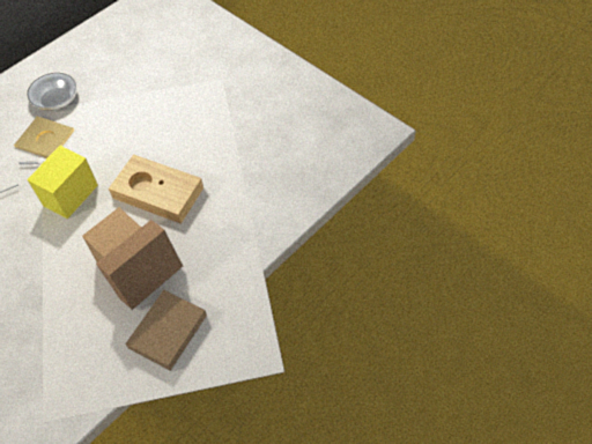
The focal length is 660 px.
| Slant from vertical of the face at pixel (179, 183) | 90° |
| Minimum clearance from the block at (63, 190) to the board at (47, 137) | 5.4cm |
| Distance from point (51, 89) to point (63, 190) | 30.3cm |
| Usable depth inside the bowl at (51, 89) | 2.2cm |
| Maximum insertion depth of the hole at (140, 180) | 1.7cm |
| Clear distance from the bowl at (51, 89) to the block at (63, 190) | 14.1cm |
